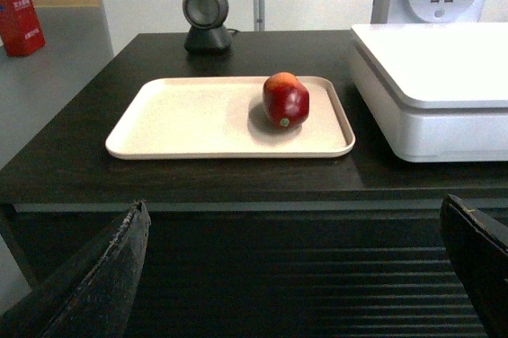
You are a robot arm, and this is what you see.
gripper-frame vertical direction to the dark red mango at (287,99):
Down
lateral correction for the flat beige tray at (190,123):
Left
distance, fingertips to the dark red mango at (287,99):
35.1 centimeters
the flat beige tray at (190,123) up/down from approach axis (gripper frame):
Down by 17.3 centimeters
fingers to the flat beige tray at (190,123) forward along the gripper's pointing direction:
35.6 centimeters
